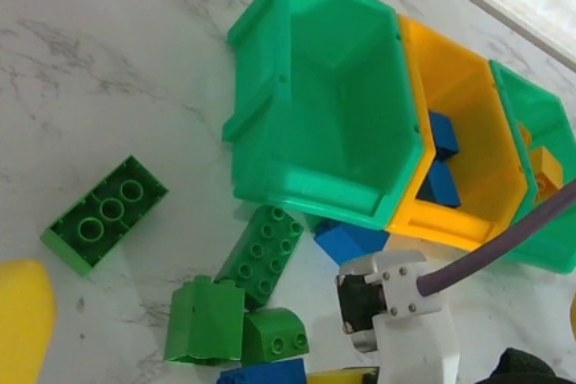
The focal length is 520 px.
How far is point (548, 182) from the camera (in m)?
0.49
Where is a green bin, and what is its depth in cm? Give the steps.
Pixel: (323, 128)
Opposite edges: (237, 68), (414, 108)
Span in pixels = √((414 - 237)² + (108 - 68)²) = 181 px
Actual span ≈ 13.6 cm
Distance from the camera = focal length × actual span / span in pixels = 520 × 13.6 / 181 = 39.1 cm
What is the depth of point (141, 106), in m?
0.35
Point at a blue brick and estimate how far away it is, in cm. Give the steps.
Pixel: (287, 376)
Opposite edges: (219, 377), (305, 373)
Span in pixels = √((305 - 219)² + (377 - 373)²) = 86 px
Actual span ≈ 4.8 cm
Distance from the camera = focal length × actual span / span in pixels = 520 × 4.8 / 86 = 29.0 cm
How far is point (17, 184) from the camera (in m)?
0.28
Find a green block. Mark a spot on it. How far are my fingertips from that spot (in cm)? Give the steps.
Where the fingertips would meet: pixel (312, 291), depth ≈ 9.5 cm
Green block: pixel (89, 230), depth ≈ 27.5 cm
Ahead = object depth - fingertip depth = 27.5 - 9.5 = 18.0 cm
Right of the fingertips ≈ -11.7 cm
Down from the fingertips ≈ 2.4 cm
Distance = √(ahead² + right² + down²) = √(18.0² + (-11.7)² + 2.4²) = 21.6 cm
